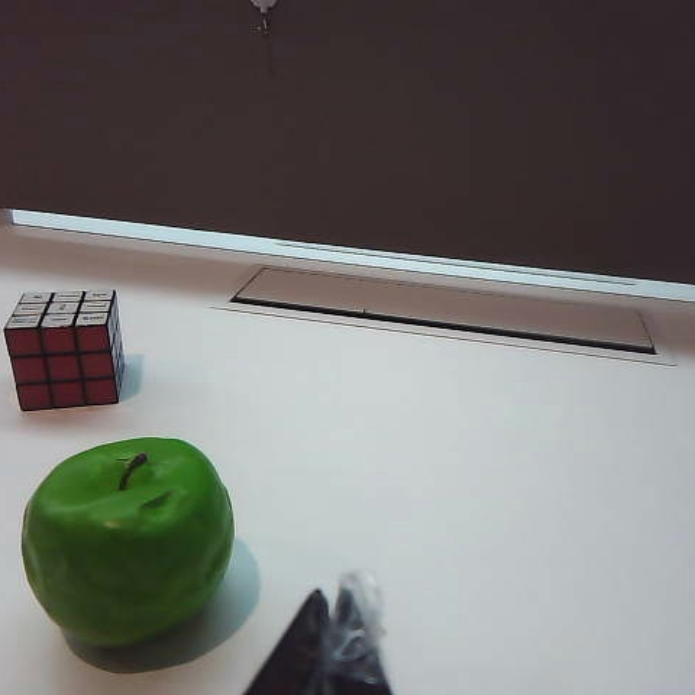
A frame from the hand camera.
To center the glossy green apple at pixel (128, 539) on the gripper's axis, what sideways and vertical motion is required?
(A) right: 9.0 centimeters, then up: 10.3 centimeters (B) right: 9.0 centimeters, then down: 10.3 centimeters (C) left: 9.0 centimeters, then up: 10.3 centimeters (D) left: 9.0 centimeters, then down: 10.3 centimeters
(D) left: 9.0 centimeters, then down: 10.3 centimeters
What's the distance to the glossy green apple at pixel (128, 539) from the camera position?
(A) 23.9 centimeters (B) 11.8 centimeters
(A) 23.9 centimeters
